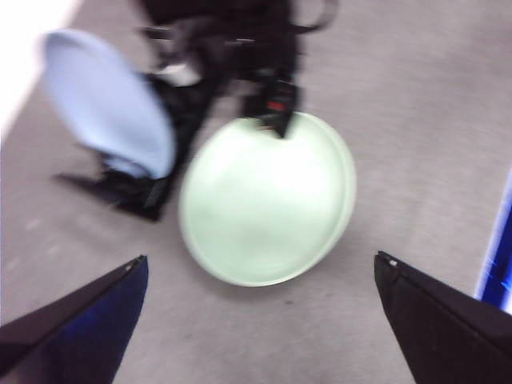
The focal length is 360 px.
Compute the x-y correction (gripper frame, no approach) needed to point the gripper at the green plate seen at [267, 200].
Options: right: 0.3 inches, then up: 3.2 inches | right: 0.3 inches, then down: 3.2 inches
right: 0.3 inches, then down: 3.2 inches
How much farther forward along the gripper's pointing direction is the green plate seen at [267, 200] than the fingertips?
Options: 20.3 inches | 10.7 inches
10.7 inches
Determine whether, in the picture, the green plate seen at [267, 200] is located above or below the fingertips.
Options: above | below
above
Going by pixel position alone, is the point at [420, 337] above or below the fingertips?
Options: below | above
below
